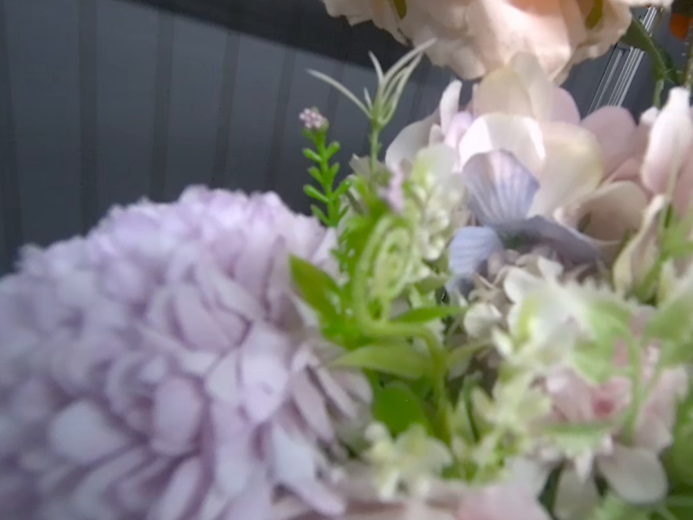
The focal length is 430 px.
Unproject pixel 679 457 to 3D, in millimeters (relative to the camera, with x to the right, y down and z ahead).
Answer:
(57, 32, 65)

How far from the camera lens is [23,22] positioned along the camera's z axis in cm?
40.2

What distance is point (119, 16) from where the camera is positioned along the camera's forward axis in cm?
41.7

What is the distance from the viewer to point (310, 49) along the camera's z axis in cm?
48.1

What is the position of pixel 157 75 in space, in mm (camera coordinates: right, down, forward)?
(-170, -163, 450)

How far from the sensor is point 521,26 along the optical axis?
0.332 ft

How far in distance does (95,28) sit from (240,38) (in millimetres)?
115

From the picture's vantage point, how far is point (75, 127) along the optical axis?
1.482ft

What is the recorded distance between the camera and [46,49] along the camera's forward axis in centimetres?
41.6

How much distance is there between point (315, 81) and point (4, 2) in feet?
0.820

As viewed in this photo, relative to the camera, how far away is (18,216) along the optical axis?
0.476 metres

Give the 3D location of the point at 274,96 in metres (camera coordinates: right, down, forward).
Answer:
(-0.072, -0.167, 0.495)

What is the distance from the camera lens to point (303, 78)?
495 millimetres

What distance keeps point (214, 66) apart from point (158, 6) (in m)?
0.061

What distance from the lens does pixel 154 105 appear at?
1.518 feet

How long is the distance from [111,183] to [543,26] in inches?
18.64

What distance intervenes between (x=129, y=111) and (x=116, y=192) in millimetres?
80
